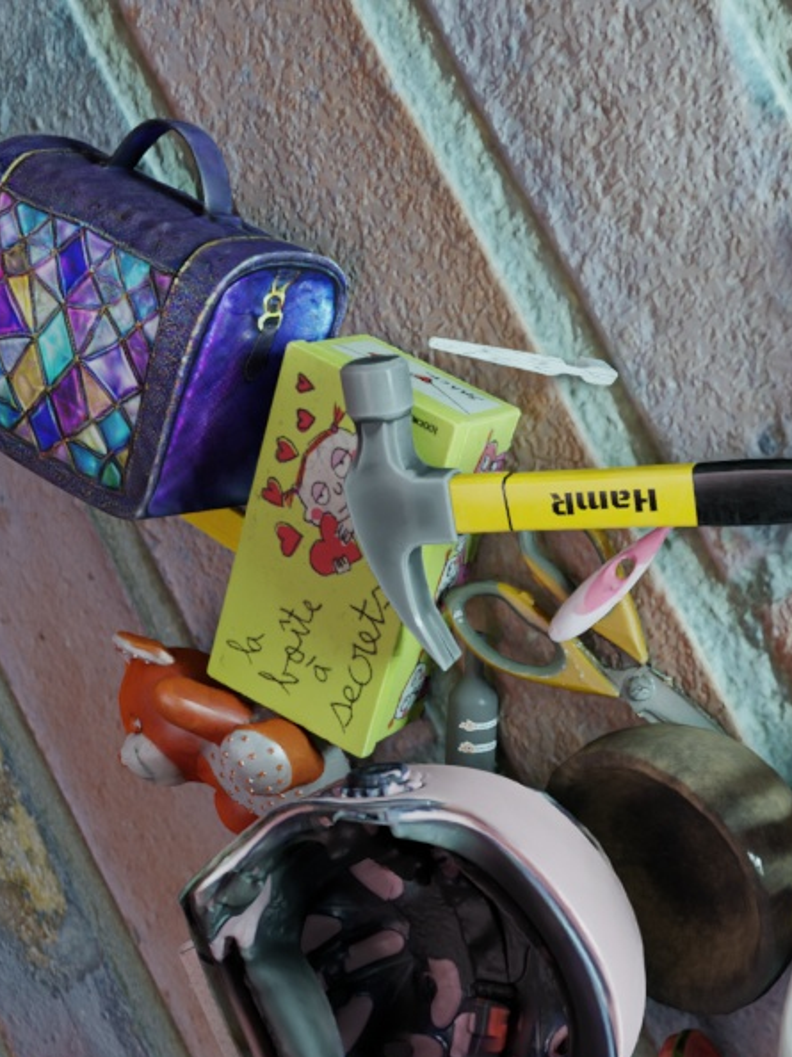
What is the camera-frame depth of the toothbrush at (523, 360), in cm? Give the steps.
Edge pixels: (428, 340), (618, 377)
Actual size across the line of sight ≈ 9.8 cm
Apparent size = √((618 - 428)² + (377 - 340)²) = 194 px
Focal length ≈ 1630 px
Distance from the camera = focal length × actual size / apparent size = 1630 × 9.8 / 194 = 82.3 cm
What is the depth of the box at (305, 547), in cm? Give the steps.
Edge pixels: (414, 358), (280, 715)
Actual size across the line of sight ≈ 22.5 cm
Apparent size = √((414 - 280)² + (715 - 358)²) = 381 px
Distance from the camera = focal length × actual size / apparent size = 1630 × 22.5 / 381 = 96.3 cm
